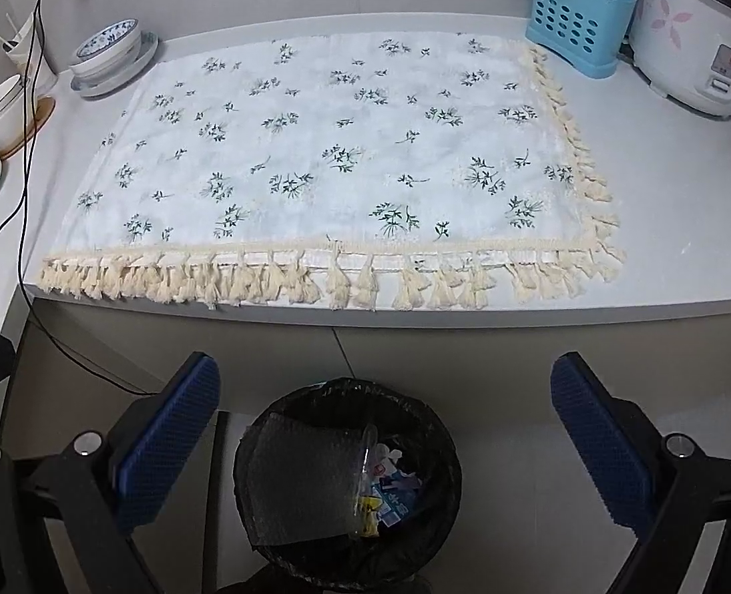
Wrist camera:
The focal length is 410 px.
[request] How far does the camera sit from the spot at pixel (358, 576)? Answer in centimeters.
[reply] 42.7
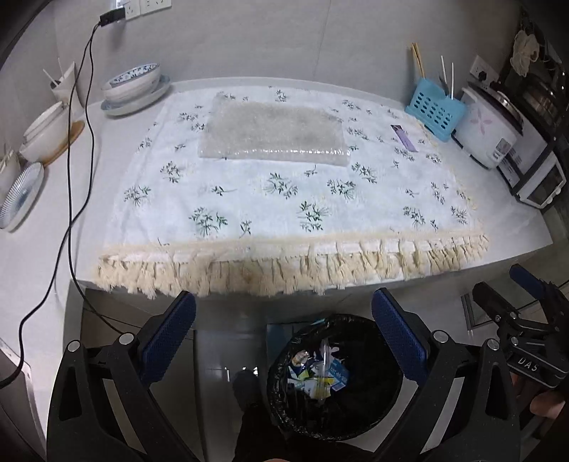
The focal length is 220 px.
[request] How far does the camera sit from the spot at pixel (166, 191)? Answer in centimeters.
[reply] 25.3
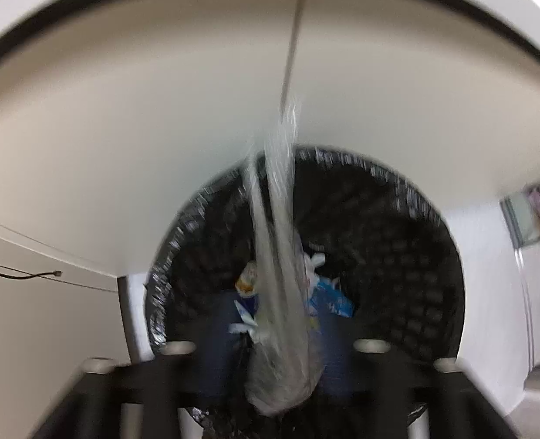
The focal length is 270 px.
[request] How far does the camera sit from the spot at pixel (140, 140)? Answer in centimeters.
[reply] 20.7
